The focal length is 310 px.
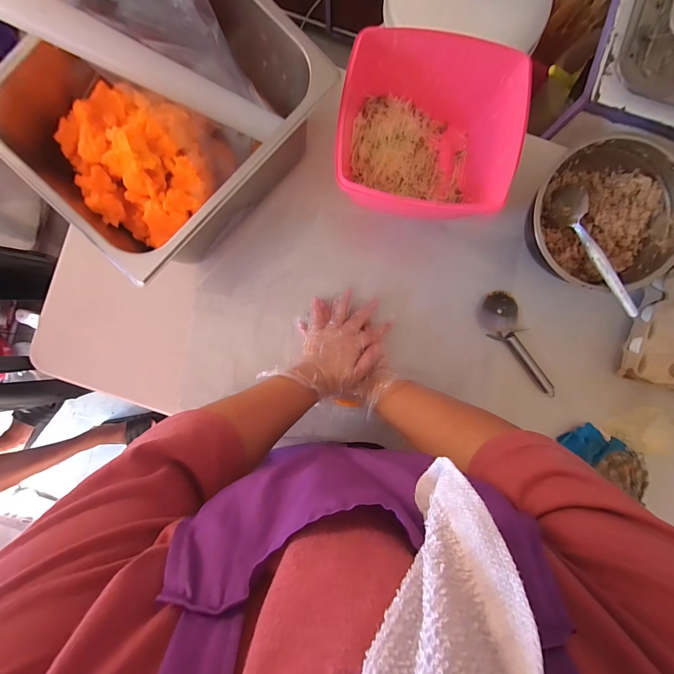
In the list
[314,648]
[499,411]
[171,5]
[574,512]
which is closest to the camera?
[314,648]

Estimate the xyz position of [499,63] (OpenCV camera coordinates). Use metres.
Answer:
(0.197, -0.332, 0.380)

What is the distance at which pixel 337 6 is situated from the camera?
1.052 metres

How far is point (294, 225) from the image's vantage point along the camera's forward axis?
0.485 m

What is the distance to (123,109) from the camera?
0.368 metres

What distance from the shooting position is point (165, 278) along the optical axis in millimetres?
475

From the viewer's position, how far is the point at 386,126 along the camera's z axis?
433mm

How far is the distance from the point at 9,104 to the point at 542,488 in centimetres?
64.0

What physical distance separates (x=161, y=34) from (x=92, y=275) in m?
0.325

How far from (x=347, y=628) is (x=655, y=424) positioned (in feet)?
1.859

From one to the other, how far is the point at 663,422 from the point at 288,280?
23.02 inches

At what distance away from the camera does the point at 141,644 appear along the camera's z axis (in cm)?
12.7

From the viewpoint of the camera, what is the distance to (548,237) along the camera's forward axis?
0.450 m

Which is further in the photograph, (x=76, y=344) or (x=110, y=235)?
(x=76, y=344)

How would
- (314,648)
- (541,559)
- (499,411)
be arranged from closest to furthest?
(314,648), (541,559), (499,411)

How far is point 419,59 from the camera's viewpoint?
39.0 cm

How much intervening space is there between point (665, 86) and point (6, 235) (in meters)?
1.711

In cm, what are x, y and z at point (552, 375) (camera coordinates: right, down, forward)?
(33.6, 6.0, 48.8)

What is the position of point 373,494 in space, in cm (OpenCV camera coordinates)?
(2.0, 8.7, 17.4)

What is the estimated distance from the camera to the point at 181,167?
37.1 cm

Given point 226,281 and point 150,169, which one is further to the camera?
point 226,281

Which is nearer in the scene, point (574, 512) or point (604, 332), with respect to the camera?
point (574, 512)

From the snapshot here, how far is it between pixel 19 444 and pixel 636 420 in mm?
1805
